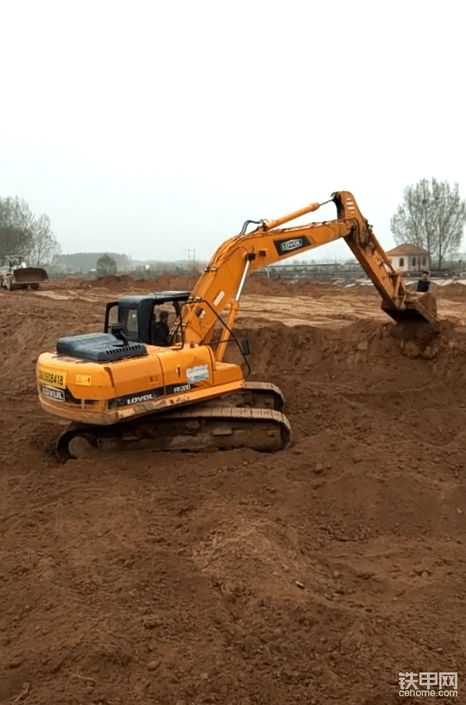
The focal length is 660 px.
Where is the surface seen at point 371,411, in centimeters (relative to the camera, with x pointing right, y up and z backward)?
(194, -83, -929)

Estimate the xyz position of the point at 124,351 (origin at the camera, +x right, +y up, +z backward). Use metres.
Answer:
(-1.21, 0.01, -7.41)

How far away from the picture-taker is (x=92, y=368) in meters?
7.11

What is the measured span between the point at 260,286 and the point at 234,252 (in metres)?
20.0

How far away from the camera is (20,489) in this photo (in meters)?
6.98

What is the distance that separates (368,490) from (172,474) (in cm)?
209

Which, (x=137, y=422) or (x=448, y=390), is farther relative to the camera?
(x=448, y=390)

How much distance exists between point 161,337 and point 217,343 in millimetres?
754

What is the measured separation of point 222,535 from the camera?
5.55 m

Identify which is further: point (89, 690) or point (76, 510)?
point (76, 510)

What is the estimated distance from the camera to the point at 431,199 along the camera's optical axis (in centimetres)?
5378

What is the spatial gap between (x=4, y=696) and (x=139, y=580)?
4.52 feet

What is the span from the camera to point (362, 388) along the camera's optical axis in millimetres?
10547

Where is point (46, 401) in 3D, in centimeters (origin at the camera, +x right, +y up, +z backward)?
(-218, -57, -774)

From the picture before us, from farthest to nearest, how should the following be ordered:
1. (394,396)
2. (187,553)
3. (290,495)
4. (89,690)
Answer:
(394,396) > (290,495) > (187,553) > (89,690)

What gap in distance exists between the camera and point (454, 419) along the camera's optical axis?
8938 mm

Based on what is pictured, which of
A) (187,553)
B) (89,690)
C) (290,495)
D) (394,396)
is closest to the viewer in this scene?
(89,690)

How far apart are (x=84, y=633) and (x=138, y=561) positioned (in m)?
1.11

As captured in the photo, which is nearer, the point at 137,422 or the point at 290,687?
the point at 290,687

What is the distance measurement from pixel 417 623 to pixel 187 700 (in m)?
1.70

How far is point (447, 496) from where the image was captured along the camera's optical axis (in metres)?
6.45

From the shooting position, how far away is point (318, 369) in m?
11.9

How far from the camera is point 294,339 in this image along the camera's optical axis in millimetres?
12750
